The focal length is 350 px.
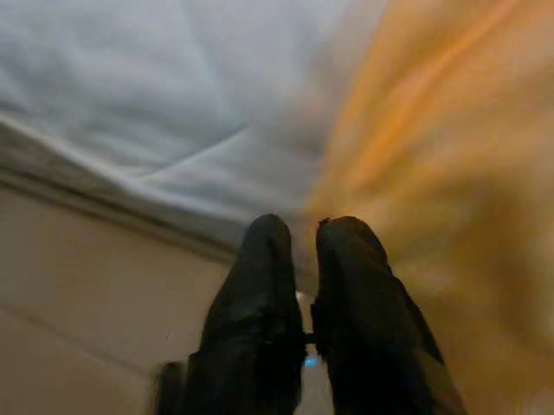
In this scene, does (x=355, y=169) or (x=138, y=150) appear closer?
(x=355, y=169)

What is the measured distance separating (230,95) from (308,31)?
41mm

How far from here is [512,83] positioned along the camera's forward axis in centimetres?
9.2

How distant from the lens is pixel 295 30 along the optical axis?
131 millimetres

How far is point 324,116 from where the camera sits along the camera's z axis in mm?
138

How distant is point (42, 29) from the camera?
17.0cm

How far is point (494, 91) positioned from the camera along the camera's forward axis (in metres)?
0.10

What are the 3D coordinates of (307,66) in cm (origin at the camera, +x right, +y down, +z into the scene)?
(1.2, -5.3, 13.3)

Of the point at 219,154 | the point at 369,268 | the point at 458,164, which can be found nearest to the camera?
the point at 369,268

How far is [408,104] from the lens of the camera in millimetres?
107

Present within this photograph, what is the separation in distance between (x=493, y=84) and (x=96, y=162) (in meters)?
0.21

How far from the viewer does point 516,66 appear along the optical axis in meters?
0.09

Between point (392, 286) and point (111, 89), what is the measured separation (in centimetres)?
16.2

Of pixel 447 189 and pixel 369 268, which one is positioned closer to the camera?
pixel 369 268

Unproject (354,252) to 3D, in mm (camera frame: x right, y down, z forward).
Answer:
(17, 10, 77)

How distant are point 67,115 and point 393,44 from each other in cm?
17.5

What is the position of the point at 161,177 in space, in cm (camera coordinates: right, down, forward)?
(-6.5, -1.6, 20.0)

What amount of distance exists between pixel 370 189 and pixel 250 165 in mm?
67

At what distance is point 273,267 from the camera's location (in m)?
0.07

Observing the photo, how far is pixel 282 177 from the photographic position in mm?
166

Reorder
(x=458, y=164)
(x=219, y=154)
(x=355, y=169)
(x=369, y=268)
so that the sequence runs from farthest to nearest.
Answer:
1. (x=219, y=154)
2. (x=355, y=169)
3. (x=458, y=164)
4. (x=369, y=268)

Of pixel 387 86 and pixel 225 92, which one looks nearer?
pixel 387 86

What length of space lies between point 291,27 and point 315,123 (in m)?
0.04
